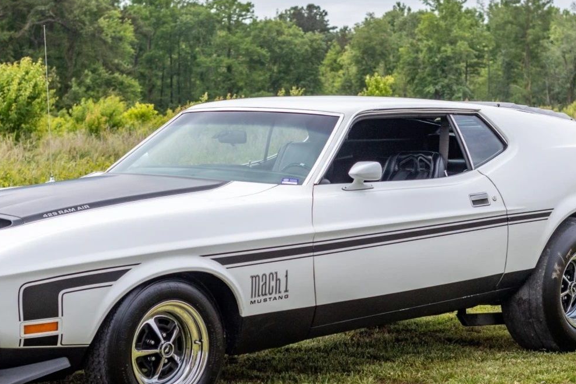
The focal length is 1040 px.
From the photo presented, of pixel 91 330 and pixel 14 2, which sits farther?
pixel 14 2

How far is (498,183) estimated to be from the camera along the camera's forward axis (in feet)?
20.7

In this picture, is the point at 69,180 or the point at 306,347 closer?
the point at 69,180

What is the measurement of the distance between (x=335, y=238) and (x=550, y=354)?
1939mm

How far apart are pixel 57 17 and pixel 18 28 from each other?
2.80 metres

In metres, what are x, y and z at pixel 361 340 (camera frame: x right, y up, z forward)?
(0.48, -0.98, 6.95)

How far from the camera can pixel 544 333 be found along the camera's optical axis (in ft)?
21.2

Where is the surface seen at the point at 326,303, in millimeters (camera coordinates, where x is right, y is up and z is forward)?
(194, -566, 5333)

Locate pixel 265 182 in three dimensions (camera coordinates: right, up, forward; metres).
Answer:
(-0.12, 0.05, 5.45)

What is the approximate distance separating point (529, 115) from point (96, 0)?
65736 millimetres

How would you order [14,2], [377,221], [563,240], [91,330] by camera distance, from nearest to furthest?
[91,330] → [377,221] → [563,240] → [14,2]

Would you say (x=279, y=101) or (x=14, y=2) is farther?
(x=14, y=2)

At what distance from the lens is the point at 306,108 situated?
19.3 ft

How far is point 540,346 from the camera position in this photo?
655 centimetres

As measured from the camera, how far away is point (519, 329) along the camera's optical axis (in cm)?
654

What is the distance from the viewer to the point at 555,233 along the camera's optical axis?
21.6 ft

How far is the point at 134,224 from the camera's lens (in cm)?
468

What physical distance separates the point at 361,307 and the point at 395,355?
1.09 m

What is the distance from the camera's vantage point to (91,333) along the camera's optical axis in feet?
14.8

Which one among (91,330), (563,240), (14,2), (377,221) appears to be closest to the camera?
(91,330)

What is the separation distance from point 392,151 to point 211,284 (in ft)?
6.02

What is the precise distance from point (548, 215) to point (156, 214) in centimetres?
280

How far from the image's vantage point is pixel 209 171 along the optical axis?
5667mm
